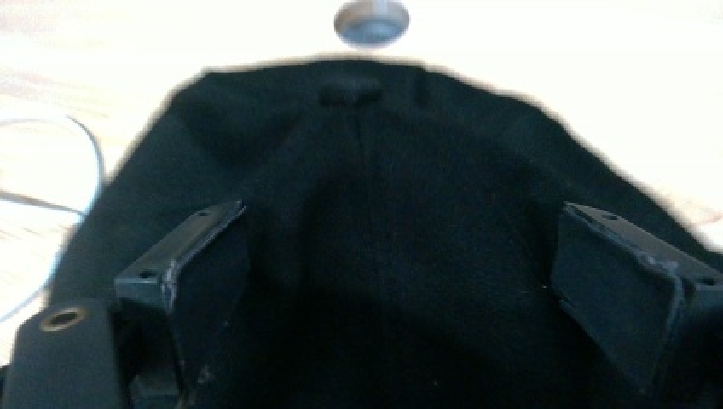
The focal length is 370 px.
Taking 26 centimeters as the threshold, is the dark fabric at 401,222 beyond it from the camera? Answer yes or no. No
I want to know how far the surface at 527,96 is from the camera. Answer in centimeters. 21.8 centimeters
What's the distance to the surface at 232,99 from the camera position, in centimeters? 20.0 centimeters
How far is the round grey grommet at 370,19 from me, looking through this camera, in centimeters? 26.5 centimeters
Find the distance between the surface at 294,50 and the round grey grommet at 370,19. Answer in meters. 0.060 meters
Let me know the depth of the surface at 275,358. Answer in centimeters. 11.5 centimeters
